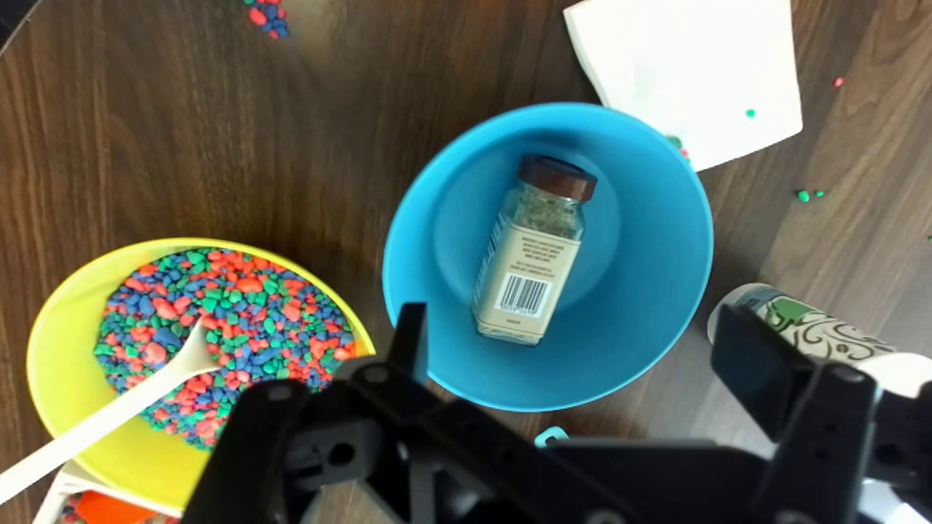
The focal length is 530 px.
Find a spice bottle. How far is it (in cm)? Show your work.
Location: (531, 269)
Endpoints: (504, 340), (560, 163)
Span in the image = √((560 − 504)² + (340 − 163)²) = 186 px
True span ≈ 10.7 cm
Depth = focal length × true span / span in the image = 530 × 10.7 / 186 = 30.5 cm
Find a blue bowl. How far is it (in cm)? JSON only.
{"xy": [633, 292], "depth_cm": 33.3}
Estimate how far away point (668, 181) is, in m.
0.28
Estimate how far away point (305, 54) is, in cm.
28.5
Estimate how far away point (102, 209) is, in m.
0.30
